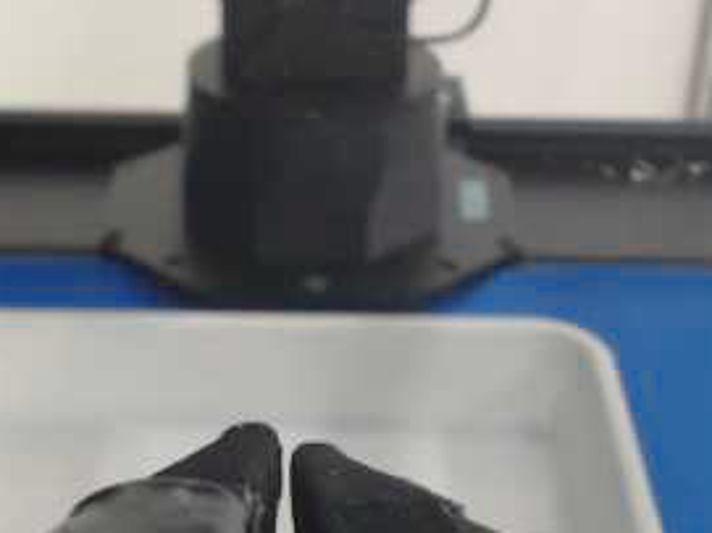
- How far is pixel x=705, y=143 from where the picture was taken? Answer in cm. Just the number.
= 91.8
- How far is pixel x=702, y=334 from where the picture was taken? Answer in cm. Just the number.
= 74.1
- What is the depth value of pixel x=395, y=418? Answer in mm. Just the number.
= 650
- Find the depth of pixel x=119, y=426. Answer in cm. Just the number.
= 64.4
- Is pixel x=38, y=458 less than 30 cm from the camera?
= No.
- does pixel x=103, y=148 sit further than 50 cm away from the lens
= Yes.
